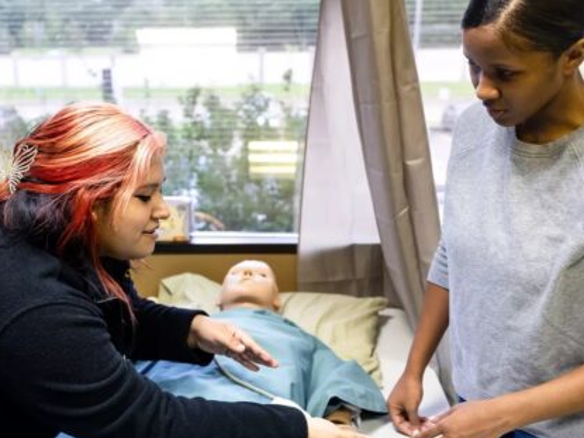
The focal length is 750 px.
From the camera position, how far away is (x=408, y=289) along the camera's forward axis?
2.06 meters

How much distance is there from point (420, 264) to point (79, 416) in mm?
1204

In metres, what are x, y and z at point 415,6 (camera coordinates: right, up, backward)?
(0.42, 0.72, -2.56)

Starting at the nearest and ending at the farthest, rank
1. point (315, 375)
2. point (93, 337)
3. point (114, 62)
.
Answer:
point (93, 337)
point (315, 375)
point (114, 62)

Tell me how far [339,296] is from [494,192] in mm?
1132

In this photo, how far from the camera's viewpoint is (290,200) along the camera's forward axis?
2.61 meters

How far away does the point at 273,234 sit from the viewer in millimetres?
2605

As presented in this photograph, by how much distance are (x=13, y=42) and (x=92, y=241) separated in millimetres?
1606

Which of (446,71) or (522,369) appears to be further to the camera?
(446,71)

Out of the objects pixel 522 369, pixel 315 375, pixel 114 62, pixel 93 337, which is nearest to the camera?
pixel 93 337

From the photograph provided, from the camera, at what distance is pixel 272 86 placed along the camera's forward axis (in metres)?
2.55

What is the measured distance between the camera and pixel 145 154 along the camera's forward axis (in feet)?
3.83

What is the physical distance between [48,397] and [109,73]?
171cm

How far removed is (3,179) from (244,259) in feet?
4.32

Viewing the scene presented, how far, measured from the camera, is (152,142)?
119 centimetres

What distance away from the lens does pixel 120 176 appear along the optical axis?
114 cm

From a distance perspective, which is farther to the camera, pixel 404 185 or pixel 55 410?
pixel 404 185

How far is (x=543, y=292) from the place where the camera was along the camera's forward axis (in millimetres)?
1149

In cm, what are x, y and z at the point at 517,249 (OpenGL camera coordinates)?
(34, -5, -117)

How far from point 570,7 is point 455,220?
383mm

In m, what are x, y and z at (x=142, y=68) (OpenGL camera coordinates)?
(-0.51, 0.52, -2.52)

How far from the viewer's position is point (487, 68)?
3.69ft

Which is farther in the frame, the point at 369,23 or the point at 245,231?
the point at 245,231
